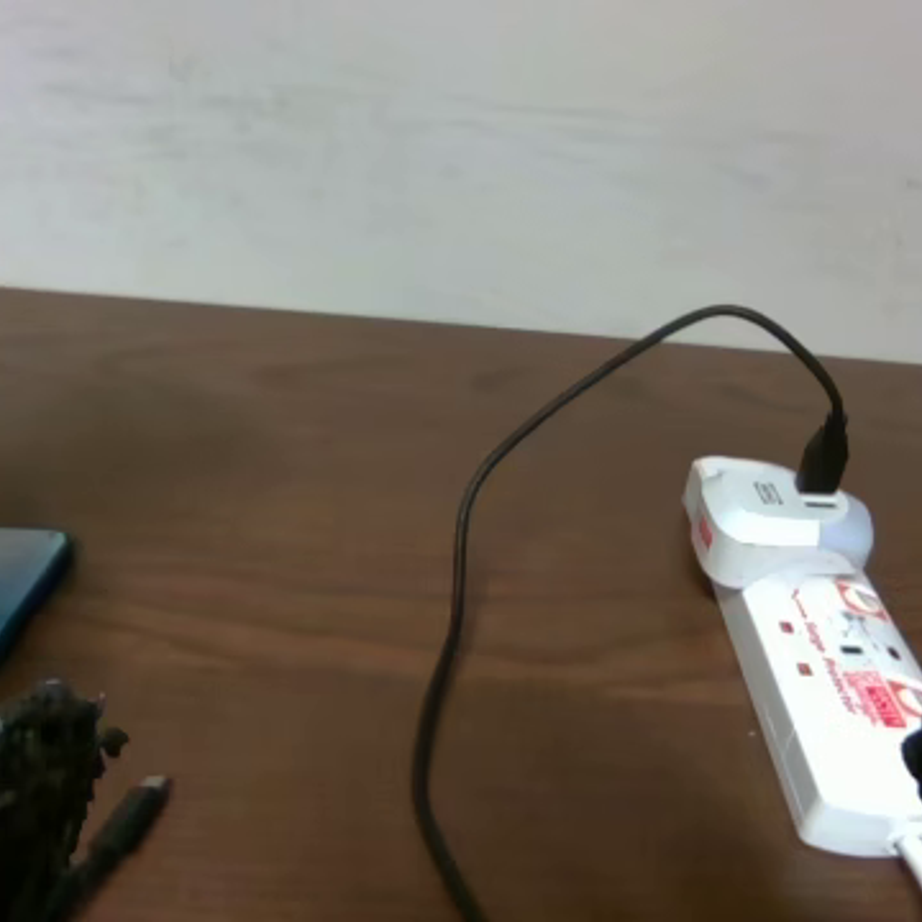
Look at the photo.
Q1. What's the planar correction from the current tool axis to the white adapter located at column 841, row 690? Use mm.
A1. Move 124 mm to the right and 127 mm down.

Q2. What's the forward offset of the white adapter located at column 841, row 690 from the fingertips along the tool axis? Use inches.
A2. I'd say 6 in.

